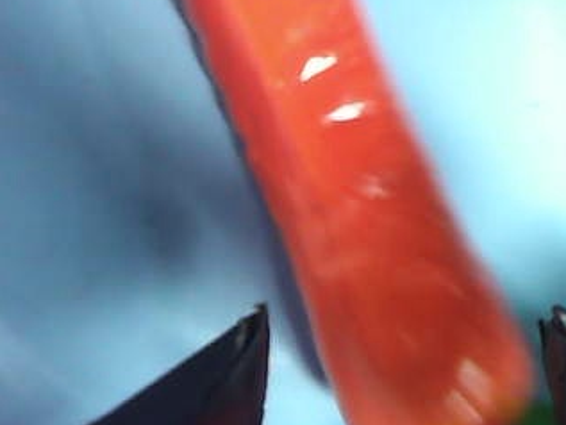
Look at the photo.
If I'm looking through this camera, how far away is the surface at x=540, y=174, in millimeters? Around 204 millimeters.
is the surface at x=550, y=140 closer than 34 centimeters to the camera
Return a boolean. True
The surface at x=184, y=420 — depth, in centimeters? I'd say 9.8 centimeters.
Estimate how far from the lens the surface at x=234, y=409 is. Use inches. 4.4 inches.
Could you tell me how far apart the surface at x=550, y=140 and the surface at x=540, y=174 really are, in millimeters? About 9 millimeters, straight-line.
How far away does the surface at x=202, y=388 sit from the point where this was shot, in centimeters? 10.6 centimeters from the camera.
